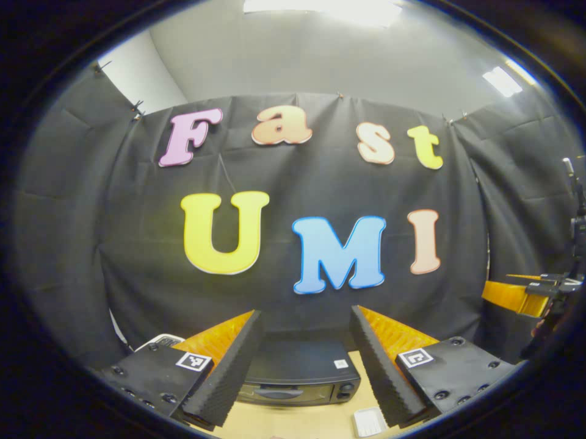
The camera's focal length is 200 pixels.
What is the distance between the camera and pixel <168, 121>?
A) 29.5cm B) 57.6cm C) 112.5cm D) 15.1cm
B) 57.6cm
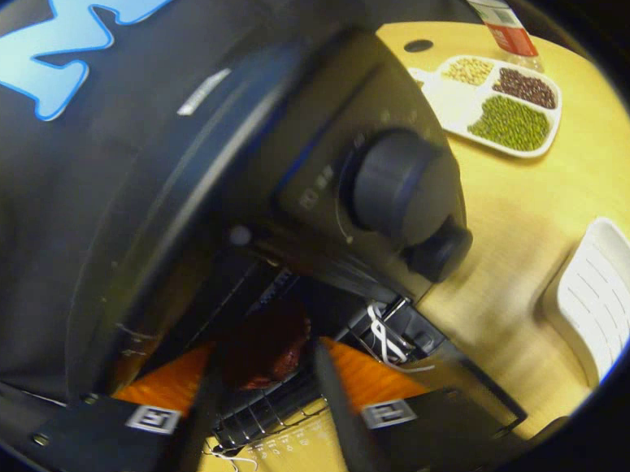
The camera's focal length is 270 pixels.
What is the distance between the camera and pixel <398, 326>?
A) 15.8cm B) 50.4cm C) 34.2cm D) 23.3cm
A) 15.8cm
